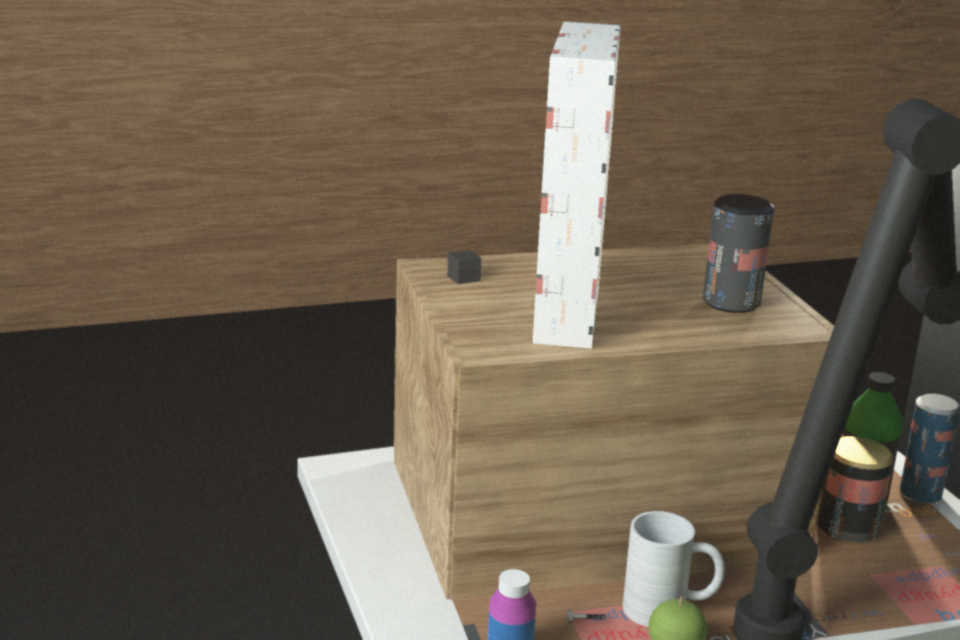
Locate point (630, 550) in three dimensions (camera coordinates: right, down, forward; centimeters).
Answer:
(16.0, 24.4, 137.3)

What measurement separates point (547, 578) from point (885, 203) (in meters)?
0.549

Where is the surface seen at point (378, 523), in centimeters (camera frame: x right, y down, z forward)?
(-12.1, 24.3, 154.7)

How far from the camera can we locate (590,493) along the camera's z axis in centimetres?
139.9

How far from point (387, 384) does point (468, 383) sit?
1.953 metres

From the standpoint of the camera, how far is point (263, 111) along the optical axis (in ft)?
11.263

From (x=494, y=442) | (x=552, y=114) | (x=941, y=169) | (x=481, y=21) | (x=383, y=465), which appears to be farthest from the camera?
(x=481, y=21)

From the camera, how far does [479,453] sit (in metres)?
1.344

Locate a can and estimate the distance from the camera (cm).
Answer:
(929, 448), 160.4 cm

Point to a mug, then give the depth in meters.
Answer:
[663,564], 1.348 meters

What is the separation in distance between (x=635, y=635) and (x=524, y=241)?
2.532 m

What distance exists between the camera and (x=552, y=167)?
50.46 inches

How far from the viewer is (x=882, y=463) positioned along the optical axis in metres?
1.507

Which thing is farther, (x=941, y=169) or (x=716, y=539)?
(x=716, y=539)

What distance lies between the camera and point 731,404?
55.08 inches

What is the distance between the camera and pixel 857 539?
1539 millimetres

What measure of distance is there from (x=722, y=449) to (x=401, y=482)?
0.429 meters

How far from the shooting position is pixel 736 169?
397.2 cm

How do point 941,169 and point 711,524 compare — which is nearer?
point 941,169
